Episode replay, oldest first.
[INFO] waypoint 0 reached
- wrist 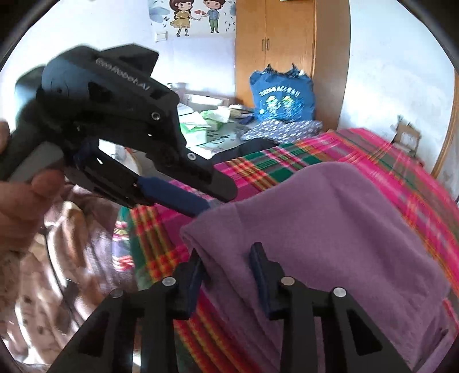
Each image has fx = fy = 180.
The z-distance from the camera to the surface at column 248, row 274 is 4.1 inches.
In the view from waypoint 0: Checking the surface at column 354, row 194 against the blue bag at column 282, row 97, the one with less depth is the surface at column 354, row 194.
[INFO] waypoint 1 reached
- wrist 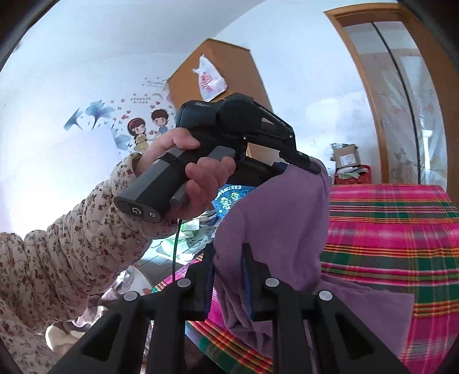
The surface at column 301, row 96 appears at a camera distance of 51.6 inches.
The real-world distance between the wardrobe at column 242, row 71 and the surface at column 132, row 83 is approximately 46.4 inches.
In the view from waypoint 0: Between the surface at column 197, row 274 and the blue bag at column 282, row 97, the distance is 30.7 inches.
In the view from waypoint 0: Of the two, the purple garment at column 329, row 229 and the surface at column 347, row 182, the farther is the surface at column 347, row 182.
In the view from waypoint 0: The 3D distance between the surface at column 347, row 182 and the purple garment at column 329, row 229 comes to 3.0 inches.
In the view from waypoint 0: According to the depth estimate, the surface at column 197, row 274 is 3.7 inches from the camera.
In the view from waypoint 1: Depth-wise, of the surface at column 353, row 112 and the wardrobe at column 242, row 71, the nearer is the surface at column 353, row 112.
